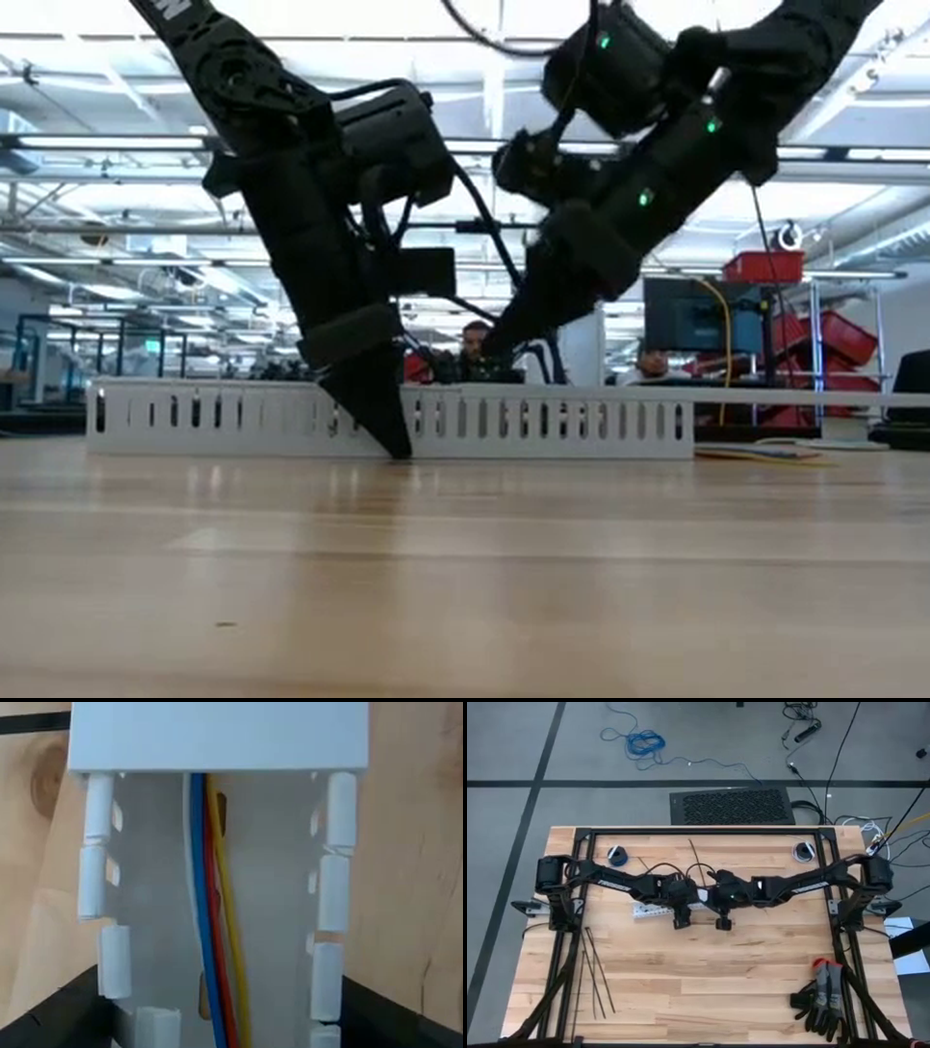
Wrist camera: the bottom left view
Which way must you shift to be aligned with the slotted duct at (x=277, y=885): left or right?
right
